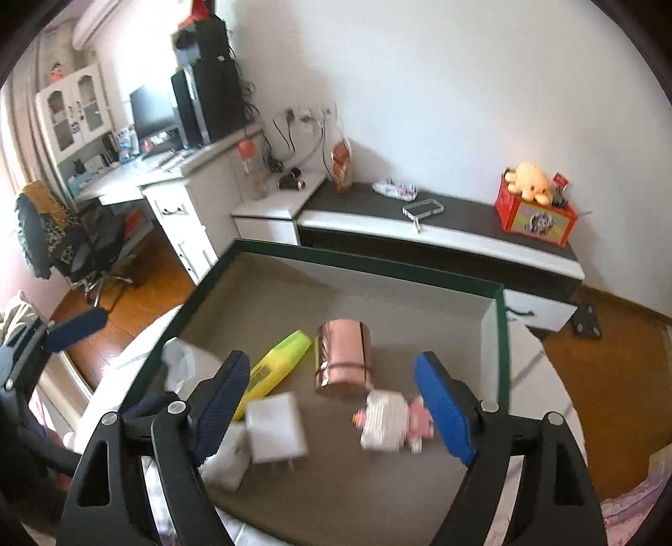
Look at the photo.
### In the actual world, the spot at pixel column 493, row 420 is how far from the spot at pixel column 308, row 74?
1194mm.

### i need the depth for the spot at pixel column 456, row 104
721mm.

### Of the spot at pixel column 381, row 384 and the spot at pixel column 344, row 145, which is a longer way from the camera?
The spot at pixel column 344, row 145.

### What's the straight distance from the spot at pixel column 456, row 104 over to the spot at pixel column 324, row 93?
539mm.

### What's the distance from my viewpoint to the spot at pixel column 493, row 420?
63mm.

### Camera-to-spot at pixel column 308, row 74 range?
804mm.

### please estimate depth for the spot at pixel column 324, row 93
858mm.

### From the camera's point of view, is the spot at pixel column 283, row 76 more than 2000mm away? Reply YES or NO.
NO.

